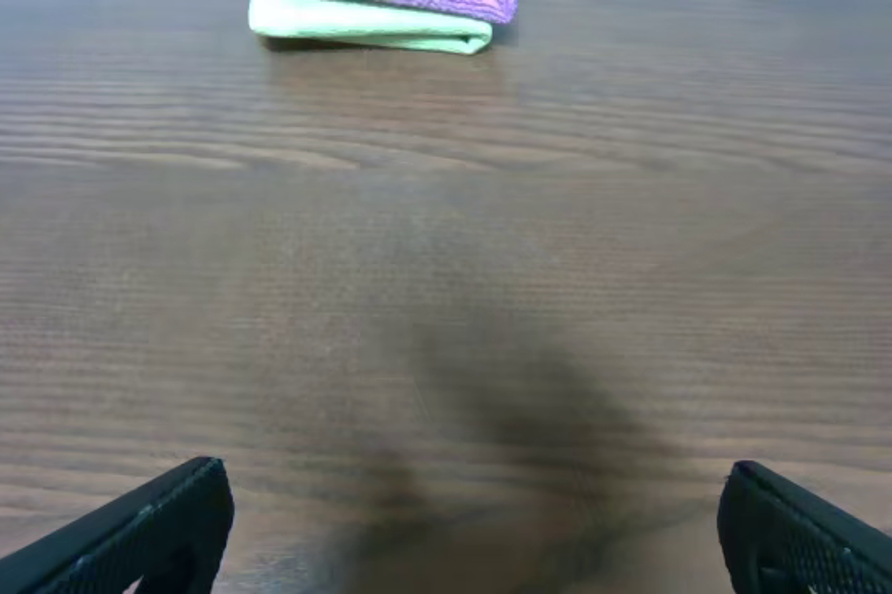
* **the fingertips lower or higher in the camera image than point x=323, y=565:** Higher.
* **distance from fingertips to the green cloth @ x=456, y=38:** 33.4 cm.
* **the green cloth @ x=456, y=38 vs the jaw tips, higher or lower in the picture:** Higher.
